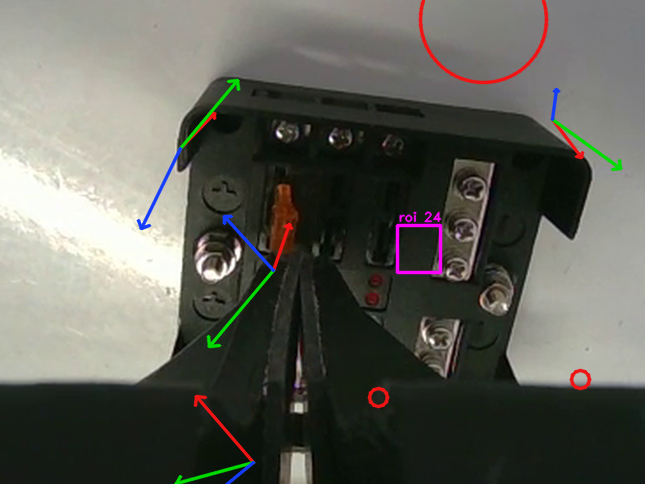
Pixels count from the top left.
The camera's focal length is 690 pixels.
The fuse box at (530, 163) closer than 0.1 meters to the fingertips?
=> Yes
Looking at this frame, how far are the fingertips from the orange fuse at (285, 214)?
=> 0.014 meters in a straight line.
